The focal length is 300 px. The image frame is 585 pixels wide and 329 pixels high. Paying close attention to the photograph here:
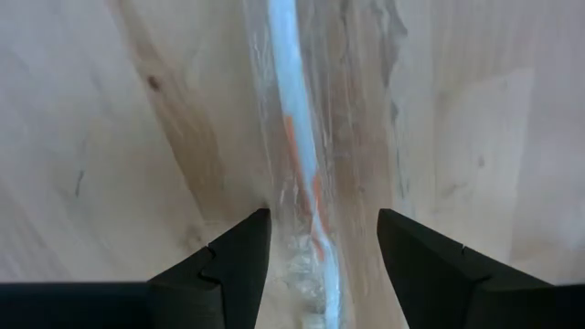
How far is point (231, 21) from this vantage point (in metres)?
0.079

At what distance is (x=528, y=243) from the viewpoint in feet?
0.573

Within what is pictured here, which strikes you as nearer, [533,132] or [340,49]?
[340,49]

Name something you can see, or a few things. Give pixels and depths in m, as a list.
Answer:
- wrapped toothbrush (294, 137): 0.101 m

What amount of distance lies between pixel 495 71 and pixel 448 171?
4.3 centimetres

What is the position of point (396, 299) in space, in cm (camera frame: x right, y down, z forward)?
(5.5, 7.1, 15.9)

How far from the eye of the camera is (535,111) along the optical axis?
128 millimetres

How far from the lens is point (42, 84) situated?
0.073 m

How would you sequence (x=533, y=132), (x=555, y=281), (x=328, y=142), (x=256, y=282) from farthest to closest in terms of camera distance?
(x=555, y=281) → (x=533, y=132) → (x=328, y=142) → (x=256, y=282)

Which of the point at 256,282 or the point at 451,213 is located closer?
the point at 256,282

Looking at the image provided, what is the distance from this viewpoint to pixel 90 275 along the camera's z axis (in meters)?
0.100

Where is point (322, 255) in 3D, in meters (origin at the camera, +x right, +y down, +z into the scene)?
(0.012, 0.039, 0.131)

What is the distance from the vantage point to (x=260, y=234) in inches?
3.49

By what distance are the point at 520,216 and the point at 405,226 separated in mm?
115

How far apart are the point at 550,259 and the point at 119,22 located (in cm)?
26.0

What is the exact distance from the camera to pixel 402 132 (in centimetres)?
11.1

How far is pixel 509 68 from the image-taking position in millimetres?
113

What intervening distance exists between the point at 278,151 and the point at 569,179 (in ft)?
0.541
